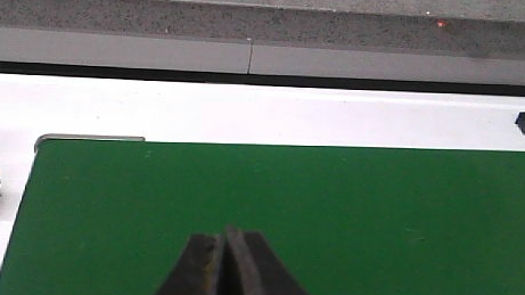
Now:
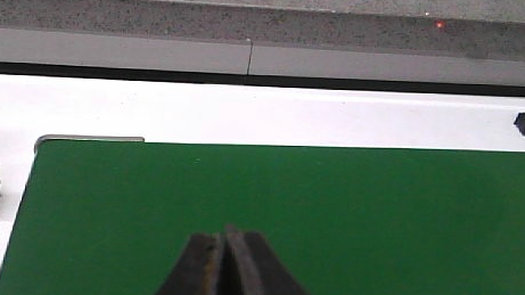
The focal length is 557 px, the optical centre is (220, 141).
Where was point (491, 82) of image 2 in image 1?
[492, 81]
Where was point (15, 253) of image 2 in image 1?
[15, 253]
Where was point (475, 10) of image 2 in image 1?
[476, 10]
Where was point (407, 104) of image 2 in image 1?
[408, 103]
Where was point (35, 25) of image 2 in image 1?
[36, 24]
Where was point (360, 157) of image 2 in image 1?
[361, 157]
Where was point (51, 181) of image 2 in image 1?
[51, 181]
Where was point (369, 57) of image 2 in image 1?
[370, 56]
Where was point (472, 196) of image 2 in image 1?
[473, 196]
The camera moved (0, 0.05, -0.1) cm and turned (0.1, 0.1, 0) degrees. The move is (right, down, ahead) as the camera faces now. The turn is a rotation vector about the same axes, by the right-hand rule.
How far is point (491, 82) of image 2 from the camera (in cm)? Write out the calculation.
In image 1: (492, 81)
Lens distortion: small
With the camera's turn undone = (492, 81) rotated by (-0.1, -0.1, 0) degrees = (491, 82)
Parallax in x = 491 - 491 = 0 px, too small to triangulate
Depth by eye ~ 63.5 cm
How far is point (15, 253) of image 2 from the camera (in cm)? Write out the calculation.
In image 1: (15, 253)
Lens distortion: small
With the camera's turn undone = (15, 253) rotated by (-0.1, -0.1, 0) degrees = (14, 254)
Parallax in x = 14 - 15 = -1 px, too small to triangulate
Depth by eye ~ 33.7 cm
